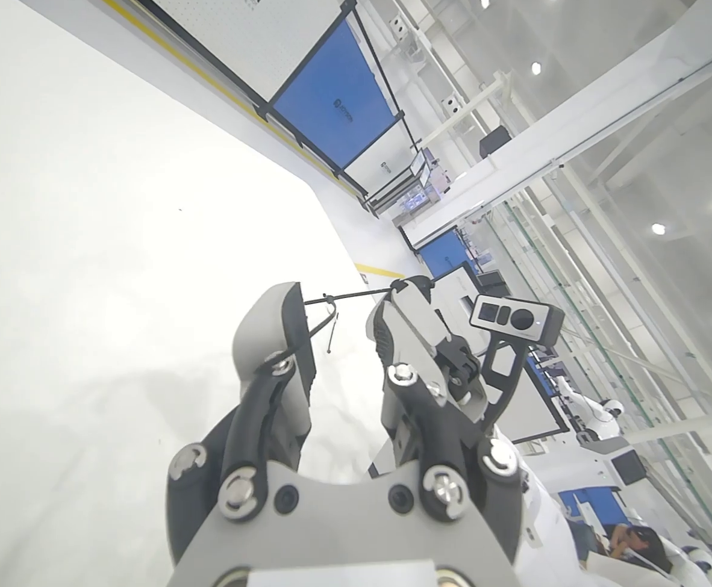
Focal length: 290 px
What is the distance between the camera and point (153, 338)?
Somewhere near 8.2 in.

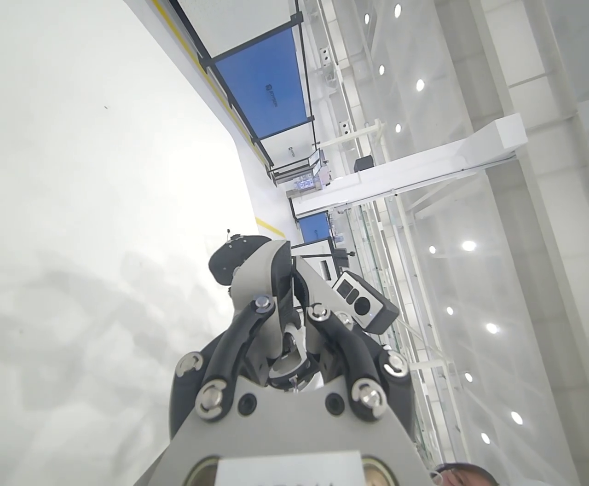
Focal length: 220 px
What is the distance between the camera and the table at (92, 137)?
Somewhere near 8.1 in.

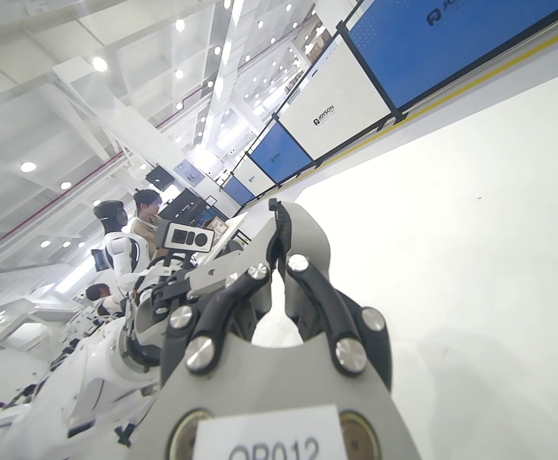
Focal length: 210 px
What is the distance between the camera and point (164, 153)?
Somewhere near 188.5 in.

